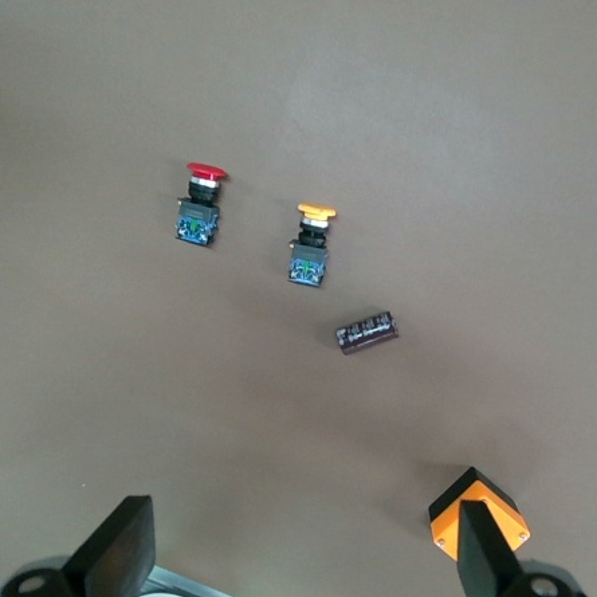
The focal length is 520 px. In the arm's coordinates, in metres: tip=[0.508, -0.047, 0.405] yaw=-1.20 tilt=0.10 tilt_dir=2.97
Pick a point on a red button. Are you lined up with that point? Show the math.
Red button: at (200, 171)
Spot straight below the gripper: (351, 302)
Offset right in the picture ≈ -0.147 m
Offset up in the picture ≈ 0.136 m
Picture right, in the arm's axes = (cos(yaw), sin(yaw)) = (cos(-1.20), sin(-1.20)) = (0.362, -0.932)
Picture up, in the arm's axes = (-sin(yaw), cos(yaw)) = (0.932, 0.362)
Move = offset right × picture right + offset up × picture up = -0.147 × (0.362, -0.932) + 0.136 × (0.932, 0.362) = (0.074, 0.186) m
New position = tip + move = (0.508, -0.047) + (0.074, 0.186) = (0.582, 0.139) m
Distance to move = √(0.074² + 0.186²) = 0.200 m
Lined up (within 0.02 m)? 0.200 ≥ 0.02, so no
